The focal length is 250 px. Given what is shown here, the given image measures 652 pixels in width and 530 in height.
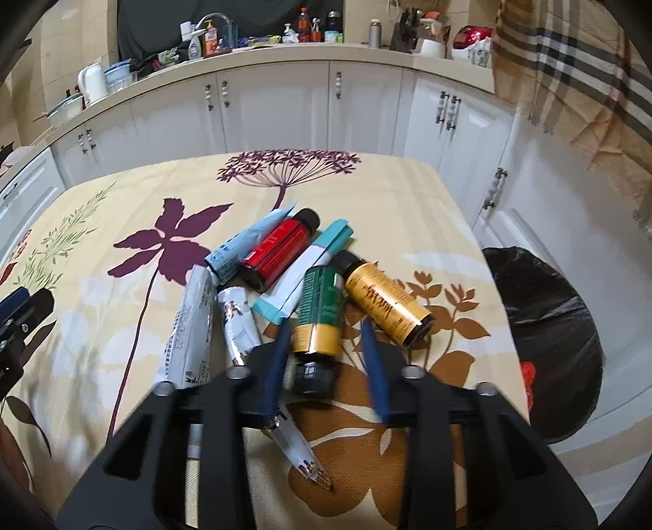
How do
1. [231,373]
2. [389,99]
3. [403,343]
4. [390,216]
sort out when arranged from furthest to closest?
[389,99] > [390,216] > [403,343] > [231,373]

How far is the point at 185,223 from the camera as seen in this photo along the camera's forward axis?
20.7cm

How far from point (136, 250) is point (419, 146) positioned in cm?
99.2

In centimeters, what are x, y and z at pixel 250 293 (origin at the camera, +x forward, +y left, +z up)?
(15.4, 4.9, -2.0)

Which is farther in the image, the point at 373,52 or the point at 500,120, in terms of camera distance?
the point at 373,52

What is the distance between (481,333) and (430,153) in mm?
845

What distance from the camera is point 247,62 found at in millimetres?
671

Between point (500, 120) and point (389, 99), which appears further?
point (389, 99)

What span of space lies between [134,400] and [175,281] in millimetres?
92

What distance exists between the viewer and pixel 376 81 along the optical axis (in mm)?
792

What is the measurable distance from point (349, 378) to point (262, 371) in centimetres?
5.6

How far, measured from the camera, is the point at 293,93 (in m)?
0.81

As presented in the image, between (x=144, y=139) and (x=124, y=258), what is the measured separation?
41.81 inches

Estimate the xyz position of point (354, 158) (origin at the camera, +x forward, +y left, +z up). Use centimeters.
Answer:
(29.0, -3.3, 12.8)

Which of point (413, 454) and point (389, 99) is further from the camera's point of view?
point (389, 99)

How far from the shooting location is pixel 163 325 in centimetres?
13.6

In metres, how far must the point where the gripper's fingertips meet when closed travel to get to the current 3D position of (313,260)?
0.05

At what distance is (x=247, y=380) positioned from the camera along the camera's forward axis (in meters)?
0.07

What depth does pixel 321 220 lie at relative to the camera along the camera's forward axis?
206mm

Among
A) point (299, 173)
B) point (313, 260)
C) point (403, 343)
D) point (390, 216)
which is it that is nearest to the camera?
point (403, 343)

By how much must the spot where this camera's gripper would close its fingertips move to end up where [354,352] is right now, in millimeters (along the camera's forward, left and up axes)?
(2, -14, -12)

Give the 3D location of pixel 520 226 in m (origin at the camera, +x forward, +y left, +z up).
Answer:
(0.434, -0.430, 0.082)

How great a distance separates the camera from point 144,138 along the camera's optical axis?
0.81 m

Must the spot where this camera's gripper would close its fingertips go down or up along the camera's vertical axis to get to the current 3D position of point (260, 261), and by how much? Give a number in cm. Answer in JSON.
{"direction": "up", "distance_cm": 3.7}

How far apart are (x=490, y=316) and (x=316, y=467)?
0.458 feet

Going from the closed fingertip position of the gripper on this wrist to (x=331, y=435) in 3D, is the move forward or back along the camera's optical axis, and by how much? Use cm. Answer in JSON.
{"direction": "back", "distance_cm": 2.9}

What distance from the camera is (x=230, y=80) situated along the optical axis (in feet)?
2.39
